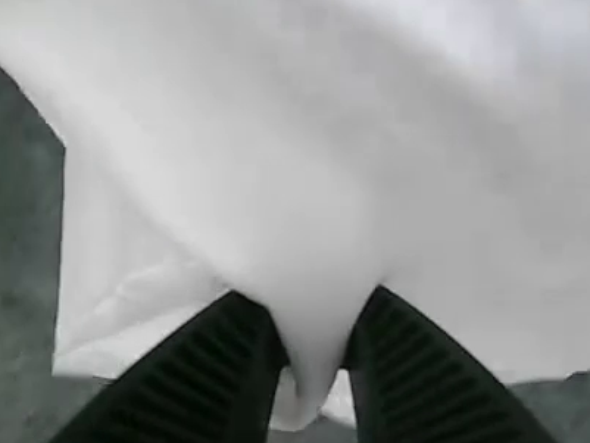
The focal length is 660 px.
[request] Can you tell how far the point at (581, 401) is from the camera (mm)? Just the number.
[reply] 237
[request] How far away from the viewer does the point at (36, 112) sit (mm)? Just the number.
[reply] 203
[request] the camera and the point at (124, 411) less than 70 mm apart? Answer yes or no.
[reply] No.
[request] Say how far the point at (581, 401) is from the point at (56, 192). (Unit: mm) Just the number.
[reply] 193
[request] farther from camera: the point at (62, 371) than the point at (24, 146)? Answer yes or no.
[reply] Yes.
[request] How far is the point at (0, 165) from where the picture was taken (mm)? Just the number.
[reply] 212
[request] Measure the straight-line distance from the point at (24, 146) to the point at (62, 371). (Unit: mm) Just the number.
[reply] 82
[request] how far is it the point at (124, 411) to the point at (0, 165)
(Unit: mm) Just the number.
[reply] 142
